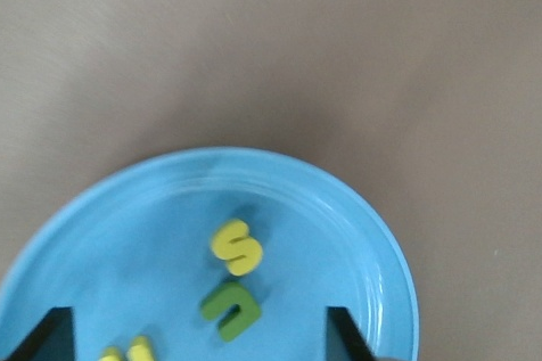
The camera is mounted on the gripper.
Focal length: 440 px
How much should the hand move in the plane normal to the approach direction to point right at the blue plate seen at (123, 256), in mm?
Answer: 38 millimeters to the left, 11 millimeters up
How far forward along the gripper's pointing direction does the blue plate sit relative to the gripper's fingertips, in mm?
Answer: 38 millimeters
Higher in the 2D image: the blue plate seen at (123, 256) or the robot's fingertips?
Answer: the blue plate seen at (123, 256)
